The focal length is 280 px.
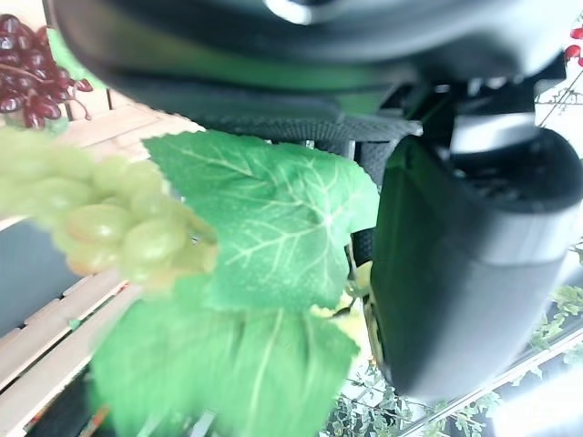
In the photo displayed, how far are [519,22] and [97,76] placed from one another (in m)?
0.071

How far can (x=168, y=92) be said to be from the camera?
0.055 metres

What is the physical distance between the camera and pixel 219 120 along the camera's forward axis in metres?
0.070

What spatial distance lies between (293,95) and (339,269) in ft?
0.171

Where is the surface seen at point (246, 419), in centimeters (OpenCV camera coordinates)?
(-2.0, 6.2, 8.9)

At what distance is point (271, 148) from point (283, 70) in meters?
0.039

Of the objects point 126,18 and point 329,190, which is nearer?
point 126,18

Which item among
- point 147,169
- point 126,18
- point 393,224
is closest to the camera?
point 126,18

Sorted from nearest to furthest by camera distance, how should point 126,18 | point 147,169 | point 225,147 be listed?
point 126,18 → point 225,147 → point 147,169

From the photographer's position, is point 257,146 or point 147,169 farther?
point 147,169

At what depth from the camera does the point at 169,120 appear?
1.522ft

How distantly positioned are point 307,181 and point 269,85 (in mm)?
37

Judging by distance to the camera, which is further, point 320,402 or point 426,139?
point 320,402

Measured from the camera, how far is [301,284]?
0.082m

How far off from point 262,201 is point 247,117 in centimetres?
2.4

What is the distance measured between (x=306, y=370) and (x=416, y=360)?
0.126 feet

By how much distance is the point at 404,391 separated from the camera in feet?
0.225

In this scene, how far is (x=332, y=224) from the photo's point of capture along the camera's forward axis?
0.087 m

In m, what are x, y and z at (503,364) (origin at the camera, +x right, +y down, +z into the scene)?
(0.041, 0.029, 0.059)

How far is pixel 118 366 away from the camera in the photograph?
93 millimetres

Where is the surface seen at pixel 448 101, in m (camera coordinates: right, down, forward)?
(0.025, -0.022, 0.049)

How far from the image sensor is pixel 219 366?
0.089 meters

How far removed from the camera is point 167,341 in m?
0.092
